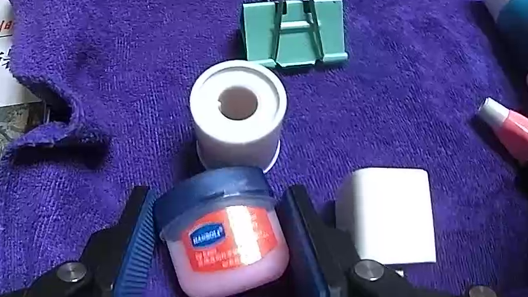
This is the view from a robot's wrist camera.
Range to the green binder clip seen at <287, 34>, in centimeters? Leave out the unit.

15.0

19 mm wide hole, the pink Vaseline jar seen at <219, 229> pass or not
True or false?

false

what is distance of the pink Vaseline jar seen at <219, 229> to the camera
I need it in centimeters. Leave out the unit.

10.3

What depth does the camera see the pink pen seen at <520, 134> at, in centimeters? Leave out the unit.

12.2

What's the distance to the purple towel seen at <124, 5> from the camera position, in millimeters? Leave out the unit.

169

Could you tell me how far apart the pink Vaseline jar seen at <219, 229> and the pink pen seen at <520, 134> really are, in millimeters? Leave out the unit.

123

